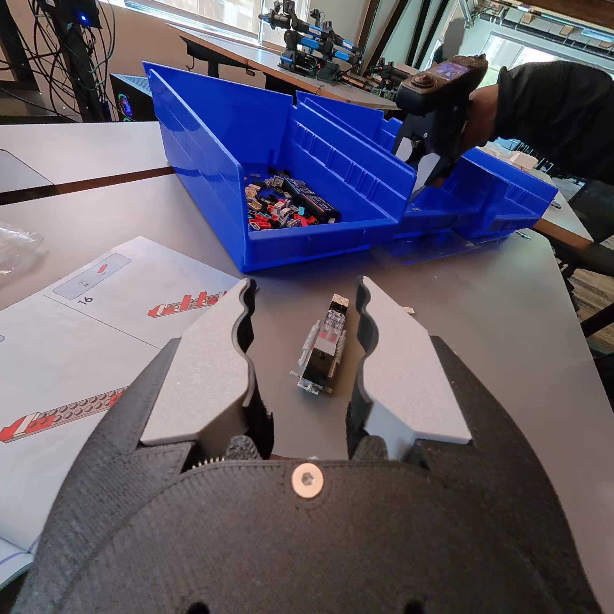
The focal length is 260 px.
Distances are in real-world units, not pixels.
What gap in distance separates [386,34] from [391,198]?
667.5cm

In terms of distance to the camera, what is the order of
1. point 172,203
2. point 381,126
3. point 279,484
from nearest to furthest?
1. point 279,484
2. point 172,203
3. point 381,126

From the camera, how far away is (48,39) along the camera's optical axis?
148.7 cm

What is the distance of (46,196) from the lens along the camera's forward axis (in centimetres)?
25.7

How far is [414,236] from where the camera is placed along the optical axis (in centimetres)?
40.5

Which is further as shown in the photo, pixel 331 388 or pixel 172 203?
pixel 172 203

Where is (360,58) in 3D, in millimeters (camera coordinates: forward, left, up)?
(2073, -429, 2004)

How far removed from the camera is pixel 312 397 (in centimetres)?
18.7

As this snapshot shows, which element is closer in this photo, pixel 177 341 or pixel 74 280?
pixel 177 341

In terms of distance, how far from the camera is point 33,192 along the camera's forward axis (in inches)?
10.09

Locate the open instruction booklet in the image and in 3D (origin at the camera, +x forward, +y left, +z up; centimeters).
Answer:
(99, 318), at (18.3, 14.7, -0.9)

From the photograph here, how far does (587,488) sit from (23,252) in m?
0.47

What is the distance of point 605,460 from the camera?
0.716ft

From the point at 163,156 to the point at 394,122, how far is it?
0.43 metres

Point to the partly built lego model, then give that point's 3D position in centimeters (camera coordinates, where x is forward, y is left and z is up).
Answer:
(324, 352), at (18.8, -1.2, -3.3)

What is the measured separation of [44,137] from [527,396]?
627 millimetres

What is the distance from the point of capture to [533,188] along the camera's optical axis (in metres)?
0.52

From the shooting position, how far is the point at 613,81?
0.990 ft

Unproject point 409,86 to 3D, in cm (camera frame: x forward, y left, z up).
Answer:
(28.2, -11.3, 24.2)

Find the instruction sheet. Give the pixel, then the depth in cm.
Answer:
(83, 332), 17.3 cm
